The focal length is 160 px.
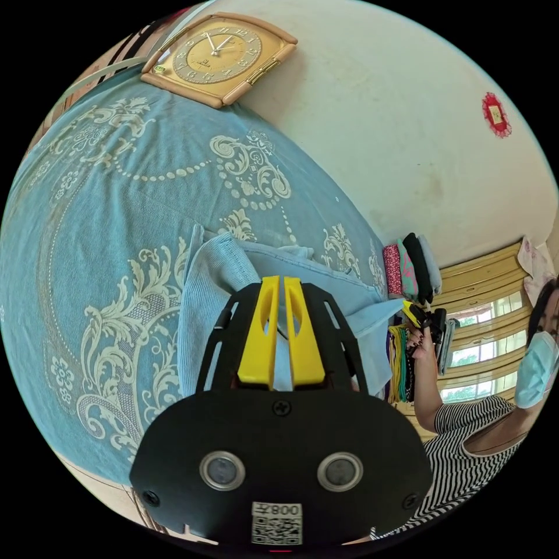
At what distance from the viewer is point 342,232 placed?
2.006 feet

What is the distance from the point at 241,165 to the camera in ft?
1.089

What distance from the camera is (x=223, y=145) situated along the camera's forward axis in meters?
0.305

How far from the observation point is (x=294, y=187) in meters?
0.459

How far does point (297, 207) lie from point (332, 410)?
475 millimetres

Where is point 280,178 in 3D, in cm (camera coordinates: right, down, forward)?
(0.1, -30.7, 42.3)

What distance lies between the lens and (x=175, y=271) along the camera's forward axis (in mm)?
204

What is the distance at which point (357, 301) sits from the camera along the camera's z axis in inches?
20.33

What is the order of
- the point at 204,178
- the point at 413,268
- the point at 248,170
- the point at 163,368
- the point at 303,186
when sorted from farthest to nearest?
1. the point at 413,268
2. the point at 303,186
3. the point at 248,170
4. the point at 204,178
5. the point at 163,368

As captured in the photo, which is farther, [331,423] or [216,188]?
[216,188]

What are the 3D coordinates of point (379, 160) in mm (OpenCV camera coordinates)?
(476, -590, 564)

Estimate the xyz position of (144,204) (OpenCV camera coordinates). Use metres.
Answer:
(-0.211, -0.122, 0.180)

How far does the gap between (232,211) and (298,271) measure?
7.36 inches

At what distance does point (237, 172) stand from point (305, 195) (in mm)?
249

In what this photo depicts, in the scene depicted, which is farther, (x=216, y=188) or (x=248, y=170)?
(x=248, y=170)

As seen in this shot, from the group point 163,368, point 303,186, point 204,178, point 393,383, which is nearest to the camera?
point 163,368

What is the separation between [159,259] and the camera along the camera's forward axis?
19.1 cm

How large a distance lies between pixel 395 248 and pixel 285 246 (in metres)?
0.996

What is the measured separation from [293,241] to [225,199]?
188 millimetres

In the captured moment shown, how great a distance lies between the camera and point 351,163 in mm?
619

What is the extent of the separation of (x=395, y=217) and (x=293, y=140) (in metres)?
0.805

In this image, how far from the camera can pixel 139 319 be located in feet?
0.517
